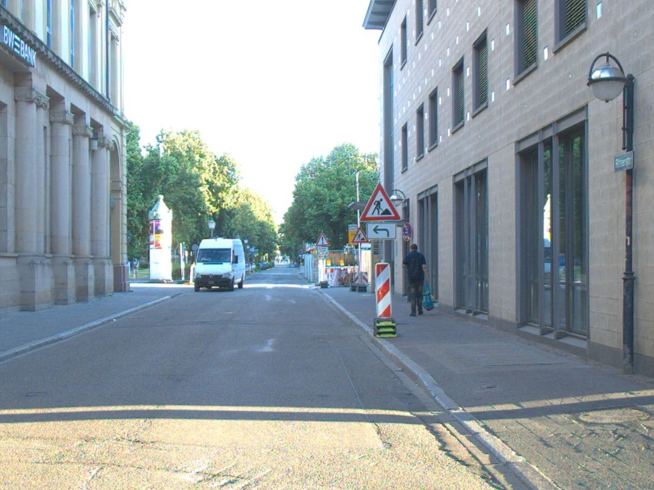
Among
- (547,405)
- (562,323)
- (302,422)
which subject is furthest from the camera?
(562,323)

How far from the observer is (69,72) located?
26774mm

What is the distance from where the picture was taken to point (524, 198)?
16.0 meters

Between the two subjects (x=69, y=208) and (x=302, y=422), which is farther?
(x=69, y=208)

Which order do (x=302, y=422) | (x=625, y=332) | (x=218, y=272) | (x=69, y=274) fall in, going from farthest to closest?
1. (x=218, y=272)
2. (x=69, y=274)
3. (x=625, y=332)
4. (x=302, y=422)

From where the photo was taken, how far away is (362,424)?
8175 millimetres

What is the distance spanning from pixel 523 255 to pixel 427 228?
34.5 feet

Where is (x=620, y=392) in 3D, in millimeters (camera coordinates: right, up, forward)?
(3122, -1503, 9232)

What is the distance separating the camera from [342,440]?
746 centimetres

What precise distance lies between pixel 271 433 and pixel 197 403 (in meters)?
1.76

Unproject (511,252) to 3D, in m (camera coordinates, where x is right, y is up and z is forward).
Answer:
(3.52, -0.14, 16.53)

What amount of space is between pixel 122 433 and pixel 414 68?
22.8 m

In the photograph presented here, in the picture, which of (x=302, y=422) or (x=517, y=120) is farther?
(x=517, y=120)

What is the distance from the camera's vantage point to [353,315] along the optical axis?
76.4 ft

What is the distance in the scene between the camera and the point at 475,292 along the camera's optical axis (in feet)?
64.6

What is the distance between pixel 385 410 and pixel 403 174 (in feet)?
75.1

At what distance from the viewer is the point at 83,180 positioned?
29960mm

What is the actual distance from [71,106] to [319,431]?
73.9 feet

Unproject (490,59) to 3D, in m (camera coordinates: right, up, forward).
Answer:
(3.43, 3.72, 18.20)

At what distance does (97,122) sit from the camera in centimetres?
3187

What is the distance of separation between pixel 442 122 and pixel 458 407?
15.3 metres

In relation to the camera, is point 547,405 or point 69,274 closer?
point 547,405

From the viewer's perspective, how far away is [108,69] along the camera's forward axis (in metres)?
34.3
